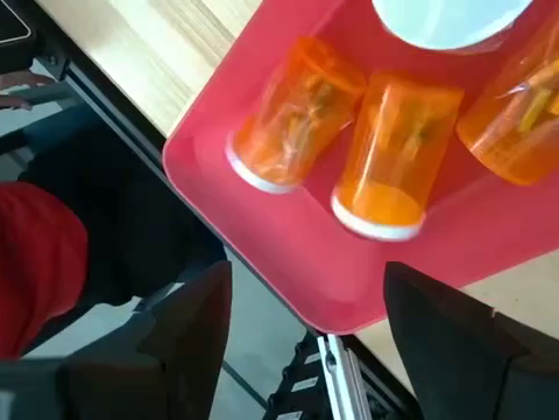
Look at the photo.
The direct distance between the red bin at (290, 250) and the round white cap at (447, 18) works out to 0.133 m.
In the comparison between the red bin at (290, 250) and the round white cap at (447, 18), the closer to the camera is the round white cap.
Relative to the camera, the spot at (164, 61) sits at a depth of 0.225 m.
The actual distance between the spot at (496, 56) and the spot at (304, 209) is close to 0.120 m.
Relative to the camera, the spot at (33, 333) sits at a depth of 0.520 m.
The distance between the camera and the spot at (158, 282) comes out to 0.698 m.
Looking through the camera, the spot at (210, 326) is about 0.081 m away.
